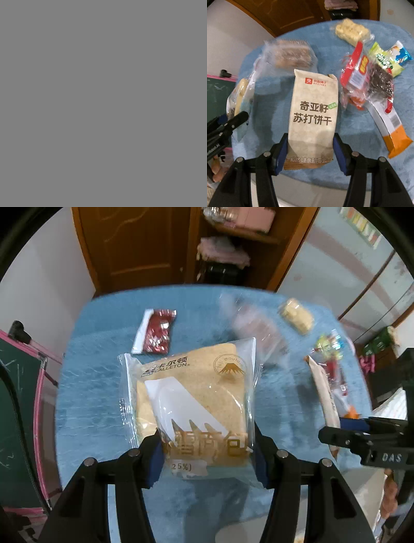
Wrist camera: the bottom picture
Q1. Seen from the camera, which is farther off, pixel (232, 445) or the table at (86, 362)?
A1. table at (86, 362)

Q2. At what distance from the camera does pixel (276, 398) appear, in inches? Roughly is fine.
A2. 8

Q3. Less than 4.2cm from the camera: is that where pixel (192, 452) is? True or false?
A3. false

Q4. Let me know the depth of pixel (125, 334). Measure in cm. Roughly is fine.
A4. 21

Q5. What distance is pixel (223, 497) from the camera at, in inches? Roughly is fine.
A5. 6

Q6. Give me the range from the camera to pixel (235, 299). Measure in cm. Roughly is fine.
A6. 26

